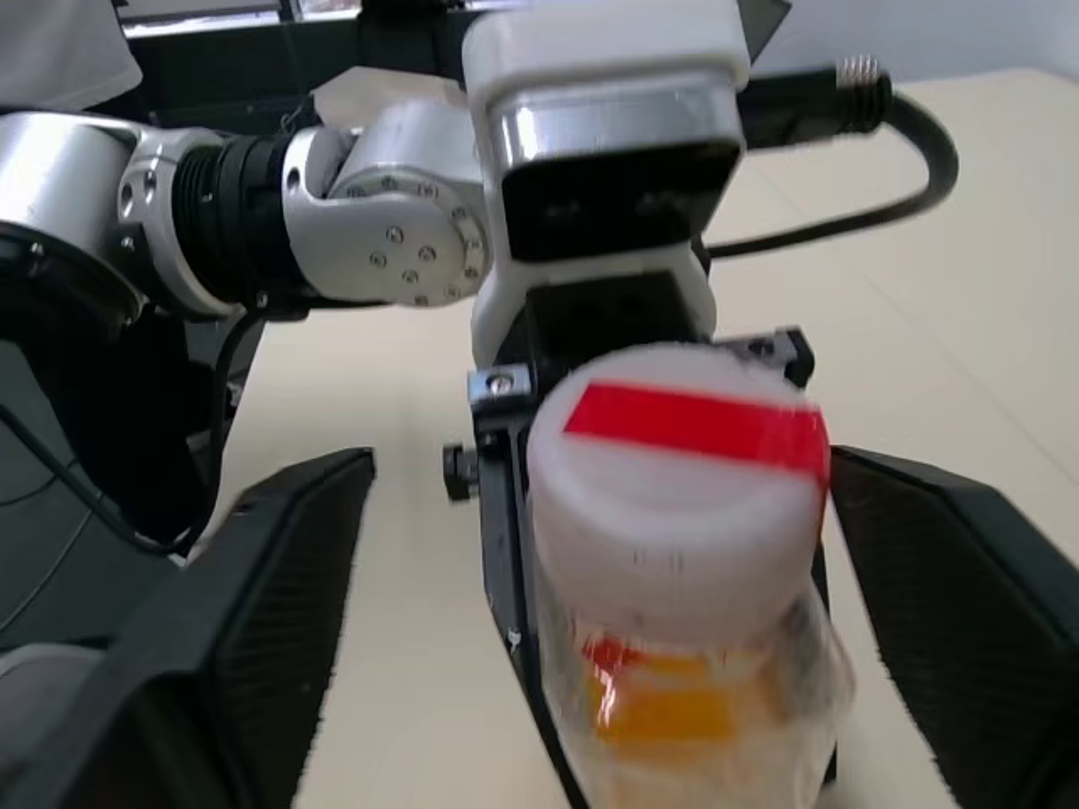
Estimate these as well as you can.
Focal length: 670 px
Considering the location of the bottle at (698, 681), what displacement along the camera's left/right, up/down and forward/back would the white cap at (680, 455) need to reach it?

Right: 3 mm, down: 31 mm, forward: 3 mm.

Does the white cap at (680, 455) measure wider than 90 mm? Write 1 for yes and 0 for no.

0

